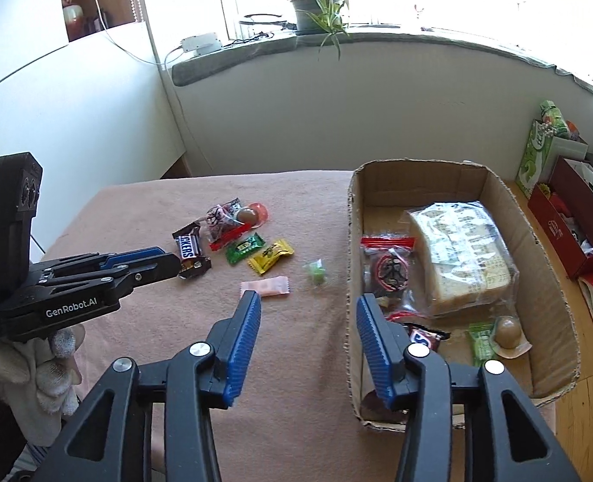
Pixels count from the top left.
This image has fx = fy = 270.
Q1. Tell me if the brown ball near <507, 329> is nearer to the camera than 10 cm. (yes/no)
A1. No

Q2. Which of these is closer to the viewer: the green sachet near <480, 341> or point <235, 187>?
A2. The green sachet near <480, 341> is the nearer one.

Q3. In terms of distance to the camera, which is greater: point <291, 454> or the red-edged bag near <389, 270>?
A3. The red-edged bag near <389, 270> is the more distant one.

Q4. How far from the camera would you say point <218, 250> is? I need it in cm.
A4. Maybe 31.2 cm.

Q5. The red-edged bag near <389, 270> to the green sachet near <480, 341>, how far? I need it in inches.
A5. Somewhere around 4.0 in.

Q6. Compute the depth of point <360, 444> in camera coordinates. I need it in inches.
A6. Its depth is about 5.7 in.

